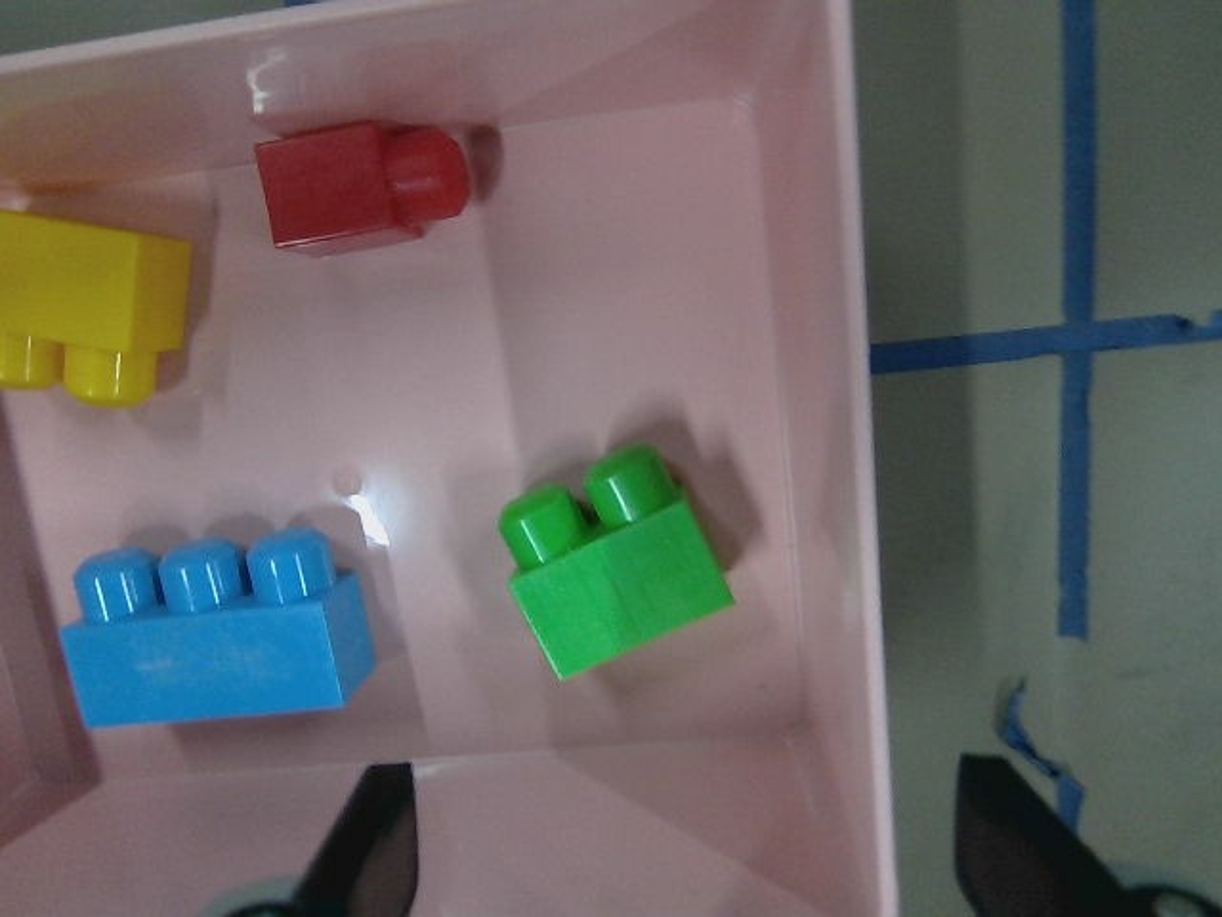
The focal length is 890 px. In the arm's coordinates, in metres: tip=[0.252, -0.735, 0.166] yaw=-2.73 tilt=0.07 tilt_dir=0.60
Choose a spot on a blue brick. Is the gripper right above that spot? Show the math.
Blue brick: at (210, 631)
Going straight down, the gripper lands at: (681, 592)
Offset right in the image ≈ -0.155 m
Offset up in the image ≈ -0.013 m
Image right, in the arm's axes = (cos(yaw), sin(yaw)) = (cos(-2.73), sin(-2.73)) = (-0.916, -0.400)
Image up, in the arm's axes = (-sin(yaw), cos(yaw)) = (0.400, -0.916)
Move = offset right * image right + offset up * image up = -0.155 * (-0.916, -0.400) + (-0.013) * (0.400, -0.916) = (0.137, 0.074) m
New position = tip + move = (0.252, -0.735) + (0.137, 0.074) = (0.389, -0.661) m
Length of the move = sqrt(0.137^2 + 0.074^2) = 0.156 m
Lined up (within 0.02 m)? 0.156 >= 0.02, so no
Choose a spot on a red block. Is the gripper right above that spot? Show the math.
Red block: at (350, 186)
Going straight down, the gripper lands at: (681, 592)
Offset right in the image ≈ -0.094 m
Offset up in the image ≈ 0.125 m
Image right, in the arm's axes = (cos(yaw), sin(yaw)) = (cos(-2.73), sin(-2.73)) = (-0.916, -0.400)
Image up, in the arm's axes = (-sin(yaw), cos(yaw)) = (0.400, -0.916)
Move = offset right * image right + offset up * image up = -0.094 * (-0.916, -0.400) + 0.125 * (0.400, -0.916) = (0.136, -0.077) m
New position = tip + move = (0.252, -0.735) + (0.136, -0.077) = (0.388, -0.812) m
Length of the move = sqrt(0.136^2 + (-0.077)^2) = 0.156 m
Lined up (within 0.02 m)? 0.156 >= 0.02, so no
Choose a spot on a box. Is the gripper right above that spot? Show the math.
Box: at (646, 277)
Going straight down, the gripper lands at: (681, 592)
Offset right in the image ≈ -0.011 m
Offset up in the image ≈ 0.100 m
Image right, in the arm's axes = (cos(yaw), sin(yaw)) = (cos(-2.73), sin(-2.73)) = (-0.916, -0.400)
Image up, in the arm's axes = (-sin(yaw), cos(yaw)) = (0.400, -0.916)
Move = offset right * image right + offset up * image up = -0.011 * (-0.916, -0.400) + 0.100 * (0.400, -0.916) = (0.050, -0.087) m
New position = tip + move = (0.252, -0.735) + (0.050, -0.087) = (0.302, -0.822) m
Length of the move = sqrt(0.050^2 + (-0.087)^2) = 0.100 m
Lined up (within 0.02 m)? 0.100 >= 0.02, so no
